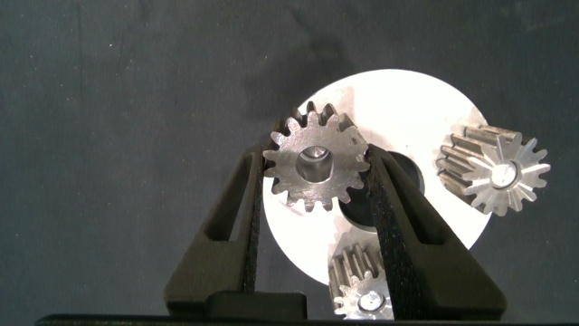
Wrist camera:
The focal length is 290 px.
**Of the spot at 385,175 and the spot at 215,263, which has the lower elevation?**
The spot at 385,175

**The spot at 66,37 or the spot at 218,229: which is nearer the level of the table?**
The spot at 66,37

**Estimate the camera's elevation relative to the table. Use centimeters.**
Roughly 16.6 centimetres

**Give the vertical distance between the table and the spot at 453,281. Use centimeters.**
Roughly 10.9 centimetres

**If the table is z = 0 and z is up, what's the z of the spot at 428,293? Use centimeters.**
Roughly 11.1 centimetres

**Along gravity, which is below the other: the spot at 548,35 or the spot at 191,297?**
The spot at 548,35

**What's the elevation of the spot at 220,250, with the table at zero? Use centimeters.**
Roughly 10.1 centimetres

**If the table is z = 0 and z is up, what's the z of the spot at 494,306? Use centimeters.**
Roughly 11.5 centimetres

